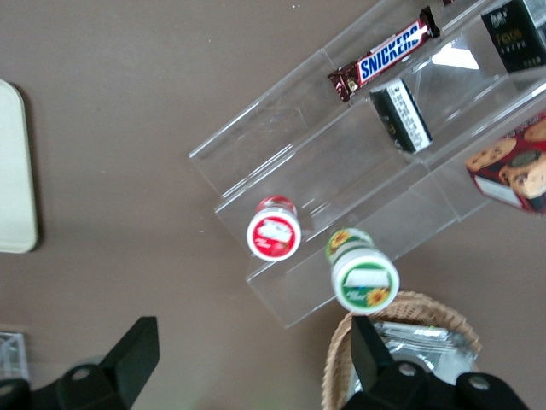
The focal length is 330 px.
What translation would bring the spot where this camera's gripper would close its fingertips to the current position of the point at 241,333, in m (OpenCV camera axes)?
(-0.051, 0.167, 0.409)

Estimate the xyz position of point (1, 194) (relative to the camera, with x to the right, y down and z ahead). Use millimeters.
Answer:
(-435, -18, 514)

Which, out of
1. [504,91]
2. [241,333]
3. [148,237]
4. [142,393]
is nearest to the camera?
[504,91]

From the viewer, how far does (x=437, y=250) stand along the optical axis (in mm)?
515

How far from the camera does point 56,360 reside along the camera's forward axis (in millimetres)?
591

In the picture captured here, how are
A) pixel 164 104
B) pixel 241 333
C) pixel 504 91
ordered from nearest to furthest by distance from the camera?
pixel 504 91, pixel 164 104, pixel 241 333

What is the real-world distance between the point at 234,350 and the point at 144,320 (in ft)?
1.610

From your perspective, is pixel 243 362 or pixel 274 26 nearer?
pixel 274 26

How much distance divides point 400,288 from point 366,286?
289 millimetres

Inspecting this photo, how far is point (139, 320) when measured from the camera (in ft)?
0.425

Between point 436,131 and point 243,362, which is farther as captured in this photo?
point 243,362

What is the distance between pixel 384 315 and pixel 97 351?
0.502 metres

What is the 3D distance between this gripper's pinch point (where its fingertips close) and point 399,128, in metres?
0.263

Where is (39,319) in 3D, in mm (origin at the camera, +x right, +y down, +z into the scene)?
(-416, 199, 571)

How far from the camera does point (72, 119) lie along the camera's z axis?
1.588ft

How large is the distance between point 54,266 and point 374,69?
0.581 m

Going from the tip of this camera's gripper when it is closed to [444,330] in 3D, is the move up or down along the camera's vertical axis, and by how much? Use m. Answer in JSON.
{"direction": "down", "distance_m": 0.130}

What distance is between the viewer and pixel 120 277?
545 mm

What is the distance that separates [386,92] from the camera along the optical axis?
0.325 metres

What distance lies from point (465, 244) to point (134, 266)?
20.94 inches

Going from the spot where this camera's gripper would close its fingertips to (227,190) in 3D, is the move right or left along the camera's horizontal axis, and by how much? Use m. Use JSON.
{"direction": "left", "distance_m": 0.066}

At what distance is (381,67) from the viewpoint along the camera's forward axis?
1.337 ft

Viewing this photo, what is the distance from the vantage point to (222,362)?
0.580m

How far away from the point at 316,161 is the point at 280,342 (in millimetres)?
334

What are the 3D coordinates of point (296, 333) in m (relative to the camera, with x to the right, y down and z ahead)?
(0.033, 0.219, 0.561)

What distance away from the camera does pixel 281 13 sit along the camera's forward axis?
44.0 centimetres

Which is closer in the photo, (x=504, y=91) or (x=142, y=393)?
(x=504, y=91)
